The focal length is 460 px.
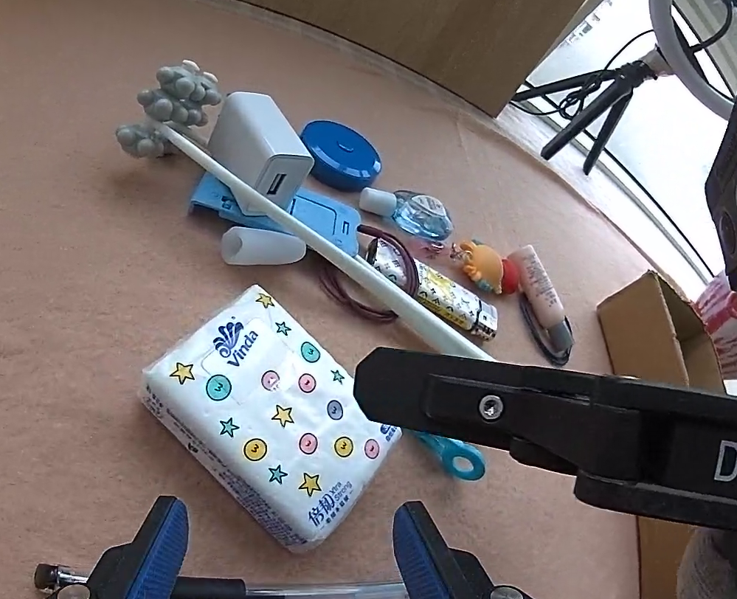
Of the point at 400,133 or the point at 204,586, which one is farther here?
the point at 400,133

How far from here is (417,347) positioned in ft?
0.70

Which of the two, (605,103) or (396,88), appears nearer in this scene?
(396,88)

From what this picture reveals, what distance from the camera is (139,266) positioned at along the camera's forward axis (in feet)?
0.52

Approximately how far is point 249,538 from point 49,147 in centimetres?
18.9

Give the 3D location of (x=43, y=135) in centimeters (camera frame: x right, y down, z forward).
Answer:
(-14.6, -8.7, 16.5)

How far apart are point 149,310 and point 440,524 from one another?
0.14 m

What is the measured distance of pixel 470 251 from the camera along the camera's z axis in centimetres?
25.9

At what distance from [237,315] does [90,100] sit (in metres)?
0.16

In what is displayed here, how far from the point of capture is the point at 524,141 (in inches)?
19.34

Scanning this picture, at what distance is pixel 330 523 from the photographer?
121 millimetres

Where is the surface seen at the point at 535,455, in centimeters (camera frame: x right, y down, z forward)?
(3.7, 3.1, 8.8)

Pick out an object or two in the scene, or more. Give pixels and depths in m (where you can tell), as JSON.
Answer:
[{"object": "white tissue pack", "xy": [274, 415], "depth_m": 0.127}, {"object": "clear pen", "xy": [288, 596]}, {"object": "blue clip", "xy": [458, 459], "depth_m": 0.186}, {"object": "cardboard box", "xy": [657, 334], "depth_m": 0.295}]

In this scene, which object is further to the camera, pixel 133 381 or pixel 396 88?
pixel 396 88

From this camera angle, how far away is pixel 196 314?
0.16 m

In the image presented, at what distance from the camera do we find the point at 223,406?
0.395ft

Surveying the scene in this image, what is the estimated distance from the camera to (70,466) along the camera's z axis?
0.359 feet

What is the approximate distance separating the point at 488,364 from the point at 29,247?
0.533 ft
